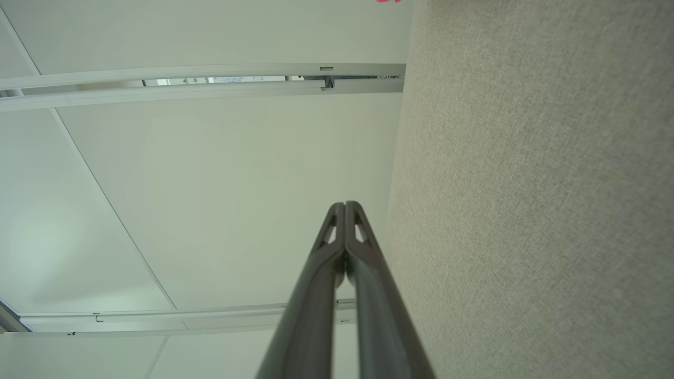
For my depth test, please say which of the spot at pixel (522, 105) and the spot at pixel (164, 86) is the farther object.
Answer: The spot at pixel (164, 86).
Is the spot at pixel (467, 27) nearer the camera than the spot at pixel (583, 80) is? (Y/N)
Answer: N.
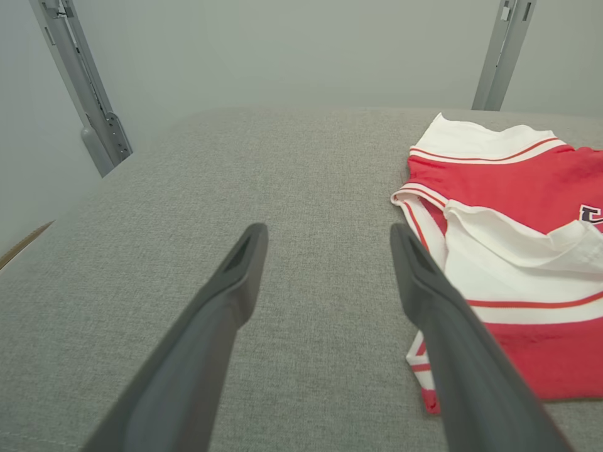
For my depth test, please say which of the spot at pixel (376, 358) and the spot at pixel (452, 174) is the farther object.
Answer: The spot at pixel (452, 174).
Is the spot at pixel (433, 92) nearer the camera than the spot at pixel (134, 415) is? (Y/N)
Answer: N.
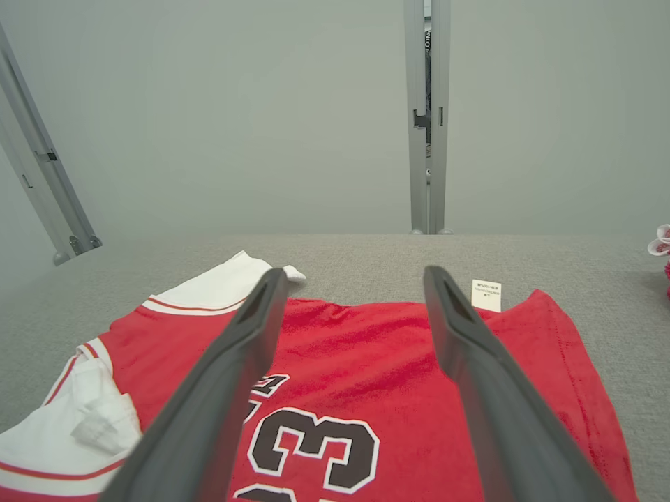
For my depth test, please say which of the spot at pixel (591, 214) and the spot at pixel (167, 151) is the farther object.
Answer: The spot at pixel (167, 151).
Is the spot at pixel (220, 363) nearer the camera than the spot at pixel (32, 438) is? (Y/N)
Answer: Y.
